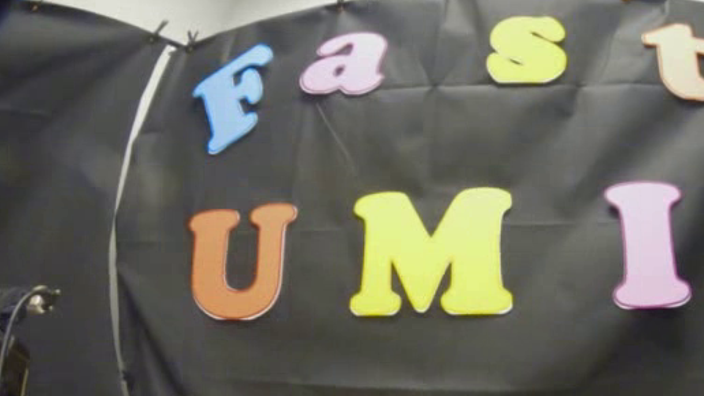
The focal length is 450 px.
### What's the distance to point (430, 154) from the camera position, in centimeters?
Roughly 103.5 centimeters.

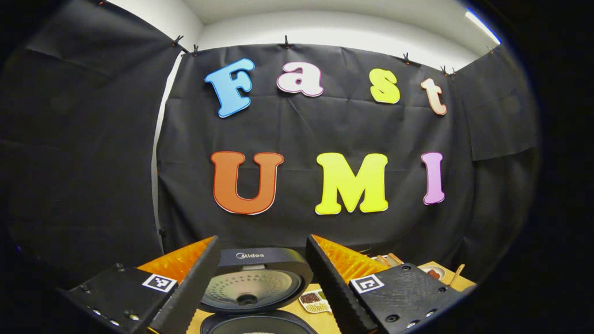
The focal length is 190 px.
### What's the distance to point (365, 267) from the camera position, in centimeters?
Roughly 9.4 centimeters.

